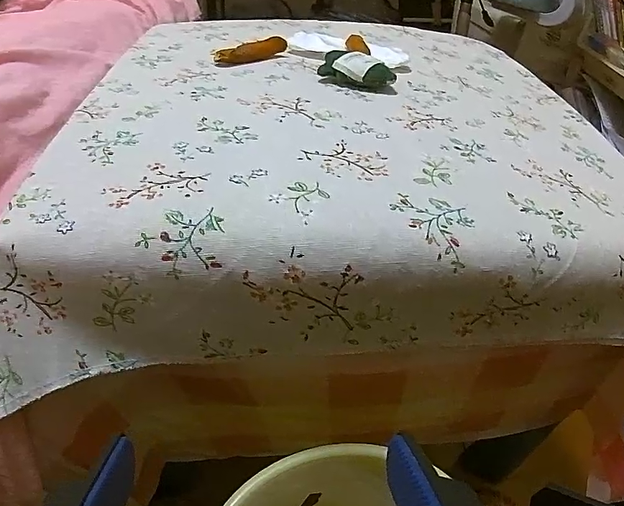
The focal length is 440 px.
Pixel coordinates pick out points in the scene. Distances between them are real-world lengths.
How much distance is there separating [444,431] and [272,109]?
1.027 ft

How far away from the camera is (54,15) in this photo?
0.477 metres

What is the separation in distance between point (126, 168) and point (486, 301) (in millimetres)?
220

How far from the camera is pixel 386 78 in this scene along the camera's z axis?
1.190 ft

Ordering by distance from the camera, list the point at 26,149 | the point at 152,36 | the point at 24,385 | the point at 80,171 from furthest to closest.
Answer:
the point at 152,36 > the point at 26,149 > the point at 80,171 > the point at 24,385

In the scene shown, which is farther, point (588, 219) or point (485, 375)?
point (485, 375)

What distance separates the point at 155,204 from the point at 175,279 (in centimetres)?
4.2

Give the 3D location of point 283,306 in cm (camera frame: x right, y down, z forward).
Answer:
(-1.4, 2.7, 21.9)

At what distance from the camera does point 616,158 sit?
0.337 m

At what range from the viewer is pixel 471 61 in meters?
0.503

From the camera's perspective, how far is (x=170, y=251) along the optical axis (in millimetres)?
200

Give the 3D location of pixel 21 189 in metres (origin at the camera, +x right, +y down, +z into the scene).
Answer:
(-0.174, -0.046, 0.227)

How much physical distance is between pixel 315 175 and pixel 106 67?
1.034ft

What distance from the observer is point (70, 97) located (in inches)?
13.35

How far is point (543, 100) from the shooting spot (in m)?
0.427

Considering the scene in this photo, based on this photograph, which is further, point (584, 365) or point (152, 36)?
point (152, 36)

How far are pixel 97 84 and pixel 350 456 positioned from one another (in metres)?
0.399

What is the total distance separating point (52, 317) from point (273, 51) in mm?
340

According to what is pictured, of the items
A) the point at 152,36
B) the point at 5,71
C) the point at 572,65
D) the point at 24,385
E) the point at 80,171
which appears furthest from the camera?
the point at 572,65

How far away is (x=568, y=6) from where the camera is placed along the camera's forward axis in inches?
26.76

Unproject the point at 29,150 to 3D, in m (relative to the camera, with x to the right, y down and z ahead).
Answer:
(-0.199, -0.083, 0.269)

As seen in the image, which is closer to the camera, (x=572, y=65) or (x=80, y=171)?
(x=80, y=171)

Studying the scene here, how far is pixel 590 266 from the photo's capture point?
0.743 ft
